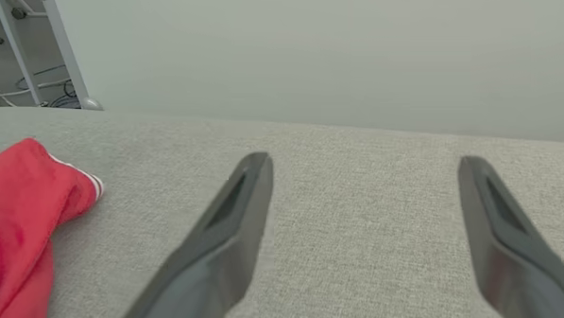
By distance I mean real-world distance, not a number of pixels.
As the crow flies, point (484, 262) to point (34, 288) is two hundred sixty-one millimetres.
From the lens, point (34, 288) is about two hundred seventy-five millimetres away.
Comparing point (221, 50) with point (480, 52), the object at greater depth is point (221, 50).
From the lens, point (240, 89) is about seven hundred fifty millimetres away.
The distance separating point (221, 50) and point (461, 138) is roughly four hundred thirty millimetres.
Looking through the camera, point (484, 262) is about eighty-three millimetres away.
